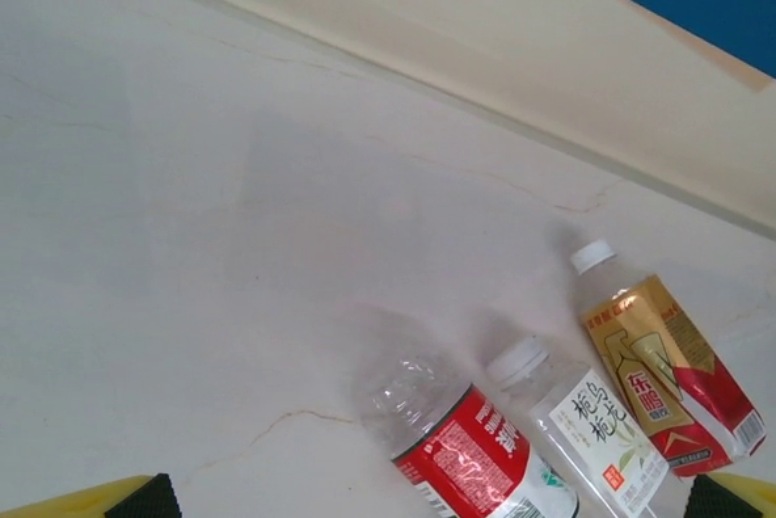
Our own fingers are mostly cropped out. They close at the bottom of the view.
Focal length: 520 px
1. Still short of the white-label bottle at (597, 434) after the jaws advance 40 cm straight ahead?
No
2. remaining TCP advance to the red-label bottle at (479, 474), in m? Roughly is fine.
Approx. 0.14 m
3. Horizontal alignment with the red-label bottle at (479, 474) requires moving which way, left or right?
Right
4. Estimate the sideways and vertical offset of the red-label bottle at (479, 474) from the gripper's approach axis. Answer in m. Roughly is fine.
0.03 m to the right and 0.12 m down
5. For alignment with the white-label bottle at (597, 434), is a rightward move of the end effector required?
Yes
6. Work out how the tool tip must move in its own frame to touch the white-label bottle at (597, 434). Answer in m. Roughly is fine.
0.11 m to the right, 0.14 m down and 0.18 m forward
